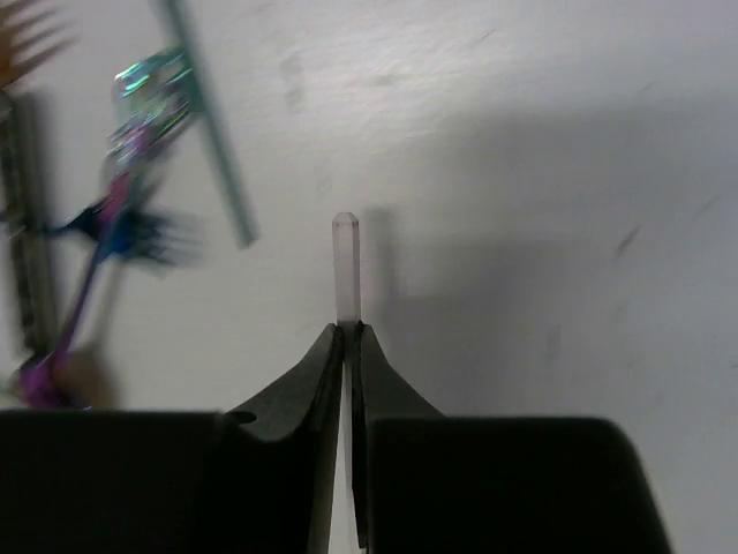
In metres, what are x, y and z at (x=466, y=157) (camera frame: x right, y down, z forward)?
(0.033, -0.043, 0.153)

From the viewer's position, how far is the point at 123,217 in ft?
0.602

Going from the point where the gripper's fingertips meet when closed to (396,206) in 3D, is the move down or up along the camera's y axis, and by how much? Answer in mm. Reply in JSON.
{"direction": "up", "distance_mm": 45}

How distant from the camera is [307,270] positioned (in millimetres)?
179

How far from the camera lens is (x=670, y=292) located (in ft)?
0.504

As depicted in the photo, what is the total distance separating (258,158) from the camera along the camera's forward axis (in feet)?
0.552

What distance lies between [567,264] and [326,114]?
9.9cm

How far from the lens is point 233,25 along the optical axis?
154mm

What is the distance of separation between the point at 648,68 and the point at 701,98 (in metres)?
0.018

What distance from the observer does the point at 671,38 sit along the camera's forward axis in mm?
131

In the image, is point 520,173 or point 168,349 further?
point 168,349

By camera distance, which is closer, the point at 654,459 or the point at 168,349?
the point at 654,459

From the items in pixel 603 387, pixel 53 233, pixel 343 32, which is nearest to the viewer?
pixel 343 32

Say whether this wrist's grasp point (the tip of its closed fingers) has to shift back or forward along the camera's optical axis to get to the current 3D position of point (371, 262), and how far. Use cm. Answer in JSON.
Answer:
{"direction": "forward", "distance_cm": 2.3}

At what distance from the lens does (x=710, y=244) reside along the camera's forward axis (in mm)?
146

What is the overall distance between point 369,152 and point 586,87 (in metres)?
0.072

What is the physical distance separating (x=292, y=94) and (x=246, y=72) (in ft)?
0.061

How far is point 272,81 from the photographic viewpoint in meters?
0.158

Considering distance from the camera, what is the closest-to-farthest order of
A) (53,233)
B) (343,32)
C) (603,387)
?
(343,32), (603,387), (53,233)

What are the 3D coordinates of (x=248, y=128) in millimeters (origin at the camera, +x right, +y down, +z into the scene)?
(-44, -57, 165)

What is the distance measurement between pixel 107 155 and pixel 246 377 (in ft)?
0.357

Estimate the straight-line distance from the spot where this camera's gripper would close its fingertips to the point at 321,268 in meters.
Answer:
0.038

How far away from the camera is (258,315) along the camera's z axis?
0.191 m

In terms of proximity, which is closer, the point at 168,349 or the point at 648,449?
the point at 648,449

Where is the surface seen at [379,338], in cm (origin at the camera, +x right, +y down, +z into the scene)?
(0.4, 2.2, 18.2)

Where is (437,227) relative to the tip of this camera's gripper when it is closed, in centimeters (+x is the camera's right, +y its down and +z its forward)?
(3.1, -3.7, 1.4)

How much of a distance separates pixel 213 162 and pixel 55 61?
72mm
